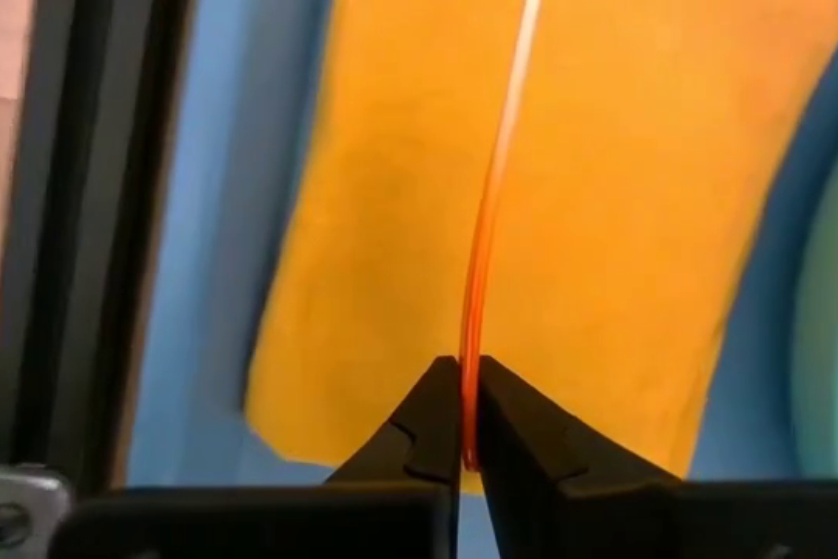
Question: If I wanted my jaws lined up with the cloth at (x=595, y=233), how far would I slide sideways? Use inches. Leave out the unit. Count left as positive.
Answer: -1.3

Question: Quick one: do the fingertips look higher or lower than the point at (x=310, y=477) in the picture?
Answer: higher

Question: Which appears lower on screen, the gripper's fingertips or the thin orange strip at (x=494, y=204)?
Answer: the gripper's fingertips

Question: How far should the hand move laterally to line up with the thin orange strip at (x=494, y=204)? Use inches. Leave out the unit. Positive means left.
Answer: -0.3

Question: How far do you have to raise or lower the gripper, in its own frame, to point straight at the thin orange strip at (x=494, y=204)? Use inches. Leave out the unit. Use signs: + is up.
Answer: 1.3

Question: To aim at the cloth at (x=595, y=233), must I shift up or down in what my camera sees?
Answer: up

